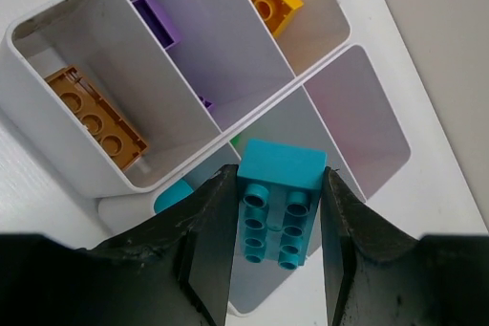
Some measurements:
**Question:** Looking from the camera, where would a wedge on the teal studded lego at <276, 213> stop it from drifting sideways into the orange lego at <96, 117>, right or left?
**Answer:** left

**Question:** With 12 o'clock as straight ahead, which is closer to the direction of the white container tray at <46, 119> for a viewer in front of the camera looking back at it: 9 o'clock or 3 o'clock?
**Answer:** 3 o'clock

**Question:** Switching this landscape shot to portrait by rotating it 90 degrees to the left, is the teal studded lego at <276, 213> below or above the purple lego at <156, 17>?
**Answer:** above

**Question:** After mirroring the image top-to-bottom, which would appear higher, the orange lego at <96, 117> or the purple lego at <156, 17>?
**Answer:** the orange lego

